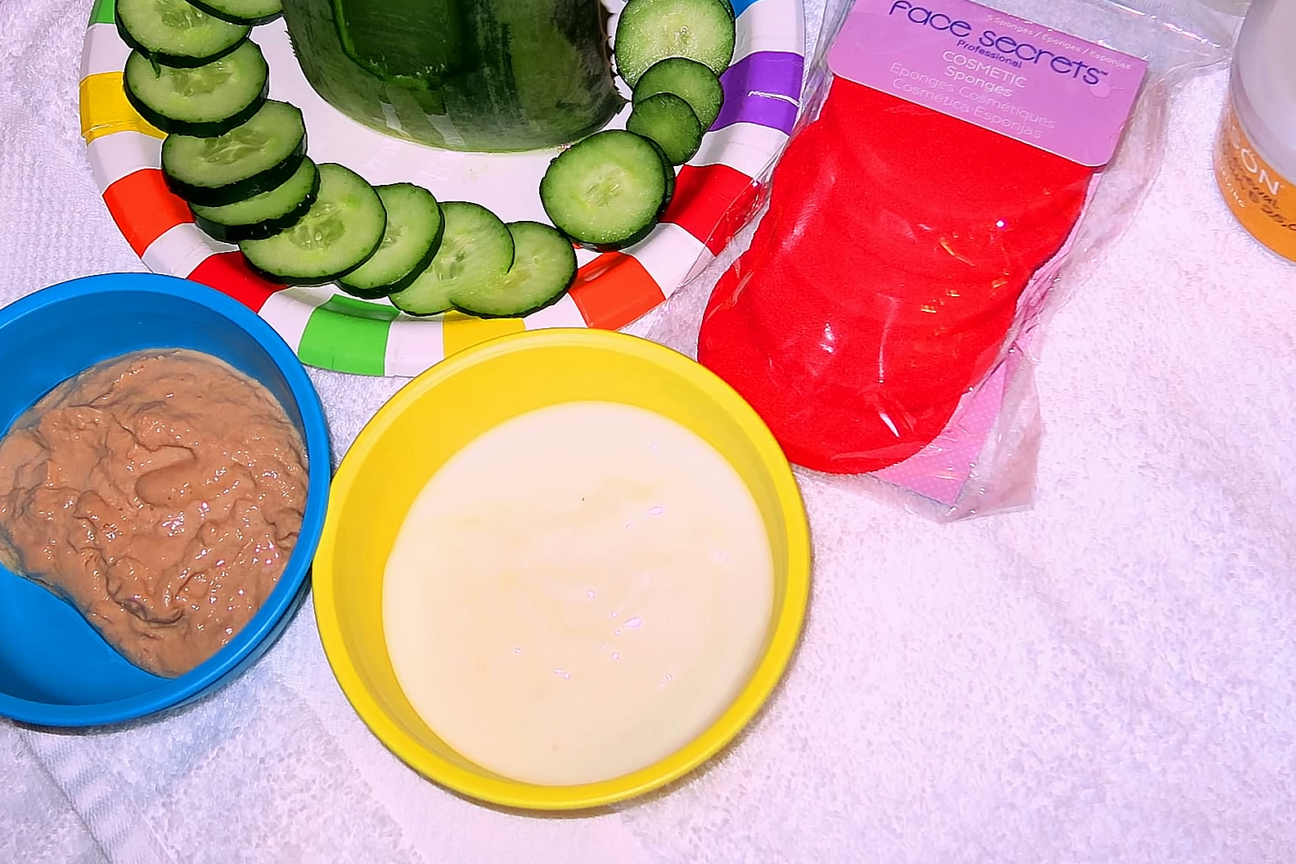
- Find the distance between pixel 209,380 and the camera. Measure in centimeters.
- Roughly 72.7 centimeters.
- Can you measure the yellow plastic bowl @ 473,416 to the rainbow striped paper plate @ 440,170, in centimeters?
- 10.3 centimeters or so.
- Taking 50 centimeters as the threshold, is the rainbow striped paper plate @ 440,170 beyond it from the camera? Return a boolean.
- True
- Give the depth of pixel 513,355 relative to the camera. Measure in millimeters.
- I'd say 701 millimeters.
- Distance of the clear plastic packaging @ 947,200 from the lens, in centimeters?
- Estimated at 72.7 centimeters.
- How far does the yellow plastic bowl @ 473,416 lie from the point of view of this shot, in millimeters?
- 712 millimeters from the camera.
